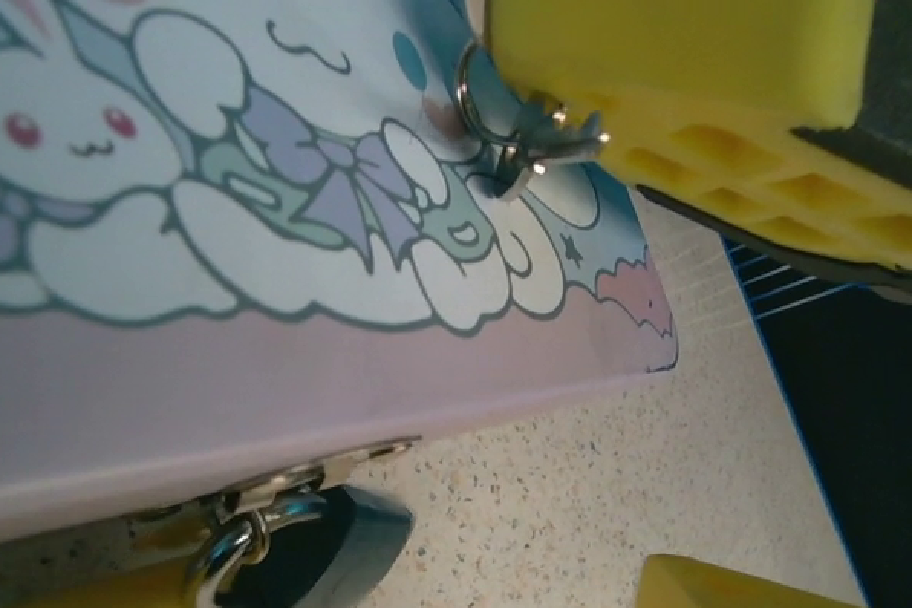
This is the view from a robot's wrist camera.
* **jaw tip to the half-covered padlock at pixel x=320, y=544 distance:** 2.0 cm
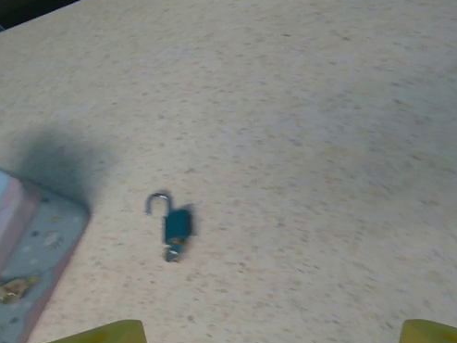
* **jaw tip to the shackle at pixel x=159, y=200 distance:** 26.1 cm
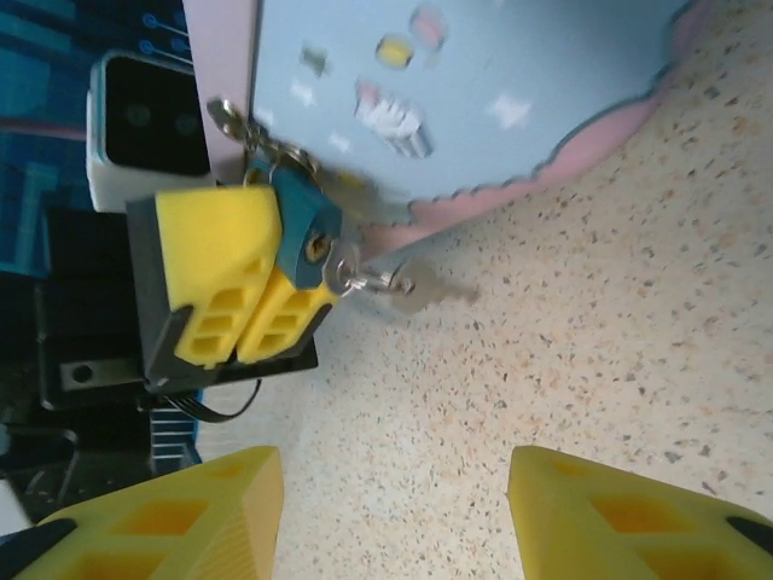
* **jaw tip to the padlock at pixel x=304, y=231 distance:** 6.1 cm
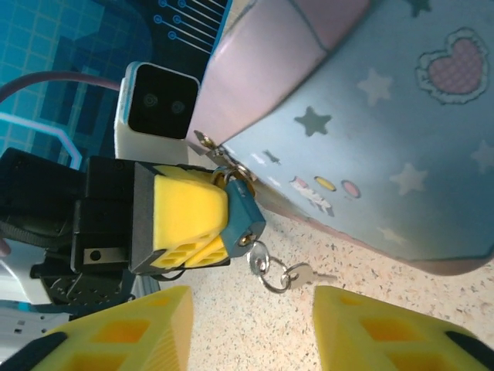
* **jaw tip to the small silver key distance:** 3.1 cm
